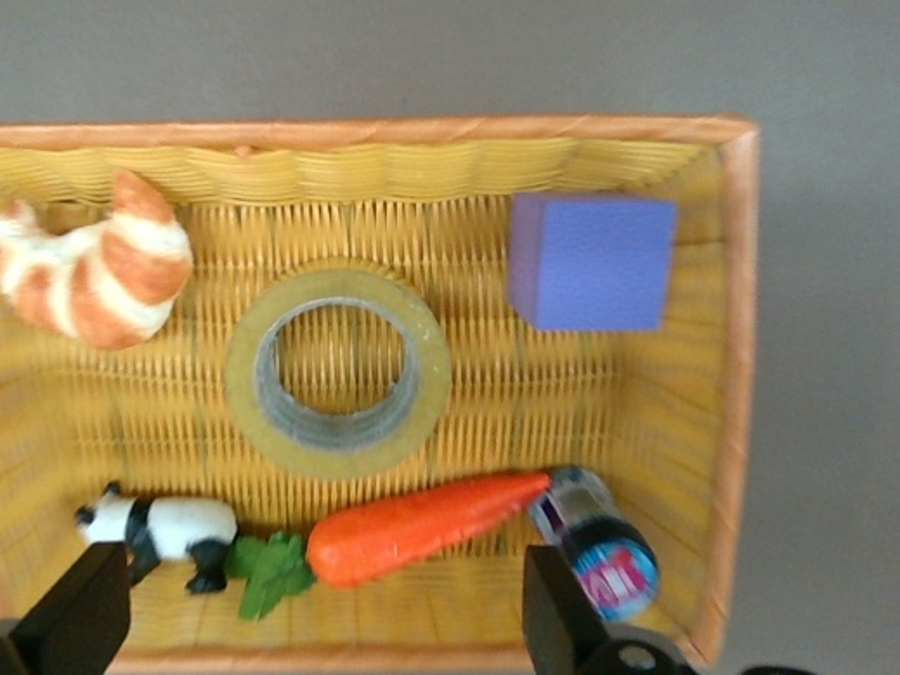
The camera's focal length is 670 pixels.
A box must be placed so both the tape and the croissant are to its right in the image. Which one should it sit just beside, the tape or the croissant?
the croissant

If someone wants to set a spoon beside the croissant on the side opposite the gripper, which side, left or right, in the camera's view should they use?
left

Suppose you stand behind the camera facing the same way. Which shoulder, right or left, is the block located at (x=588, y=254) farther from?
left

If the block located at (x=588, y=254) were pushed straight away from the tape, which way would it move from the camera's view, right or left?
right

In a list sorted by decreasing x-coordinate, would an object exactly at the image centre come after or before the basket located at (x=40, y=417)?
before

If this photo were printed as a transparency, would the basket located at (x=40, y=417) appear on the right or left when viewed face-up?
left

